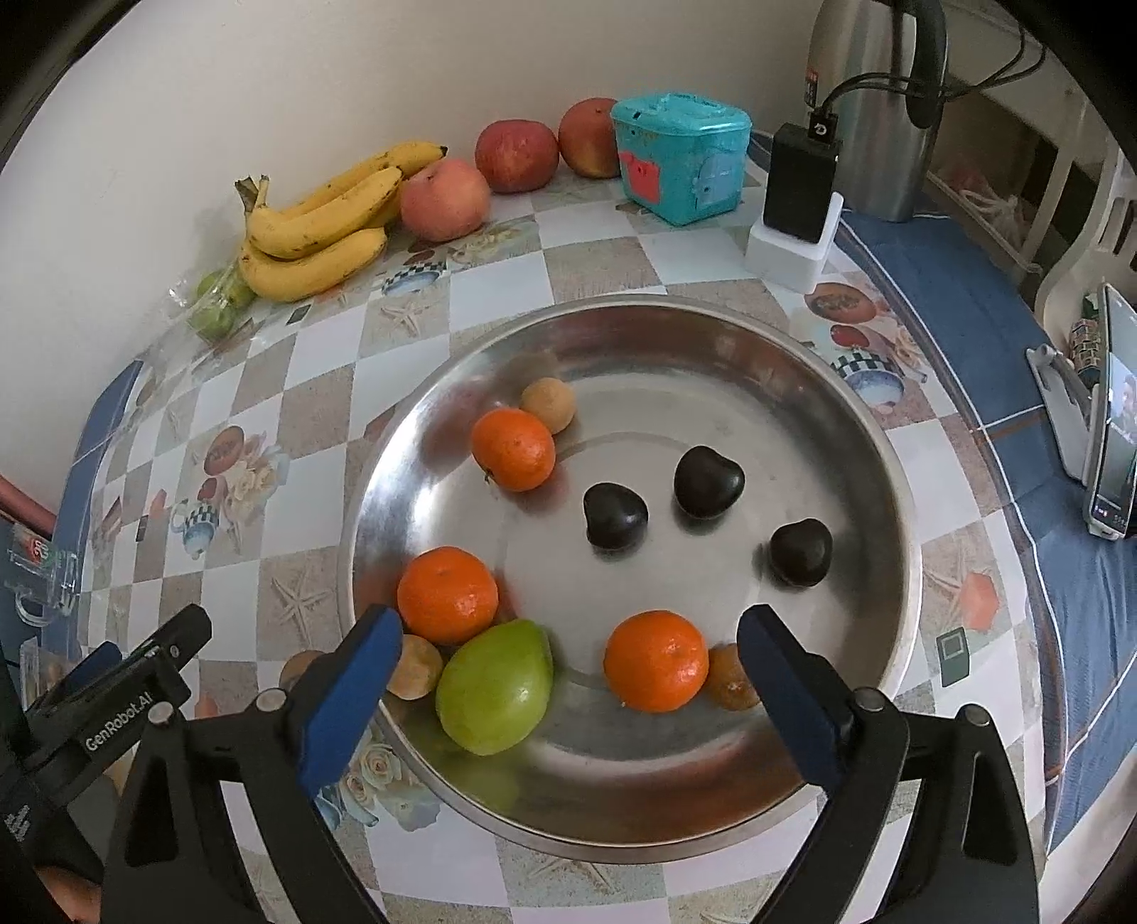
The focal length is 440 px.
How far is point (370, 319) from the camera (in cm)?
26.6
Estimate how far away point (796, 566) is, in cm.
14.8
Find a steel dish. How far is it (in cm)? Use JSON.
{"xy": [889, 455], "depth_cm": 13.9}
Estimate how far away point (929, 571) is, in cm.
14.6
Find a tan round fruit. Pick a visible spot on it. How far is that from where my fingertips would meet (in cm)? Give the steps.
Where the fingertips would meet: pixel (570, 609), depth: about 12.9 cm
Tan round fruit: pixel (548, 404), depth: about 18.8 cm
Forward = object depth - fingertip depth = 18.8 - 12.9 = 5.9 cm
Right of the fingertips: about -0.9 cm
Down from the fingertips: about -7.4 cm
Distance = sqrt(forward^2 + right^2 + down^2) = sqrt(5.9^2 + (-0.9)^2 + (-7.4)^2) = 9.5 cm
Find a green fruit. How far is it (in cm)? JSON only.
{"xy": [494, 697], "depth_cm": 13.1}
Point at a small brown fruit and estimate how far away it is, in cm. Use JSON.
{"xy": [733, 686], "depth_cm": 12.9}
